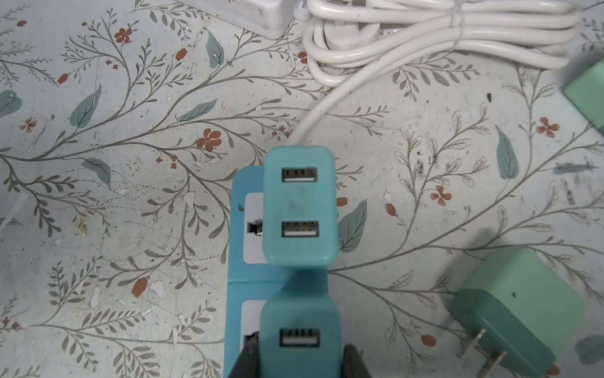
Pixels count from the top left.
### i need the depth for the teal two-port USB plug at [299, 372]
8.0 centimeters

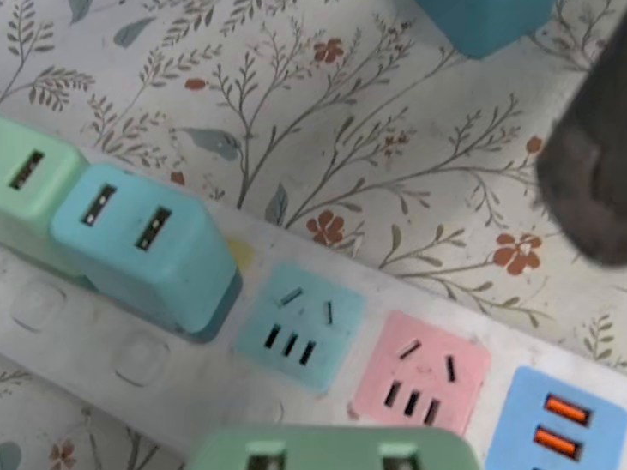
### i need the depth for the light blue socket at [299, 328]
18.5 centimeters

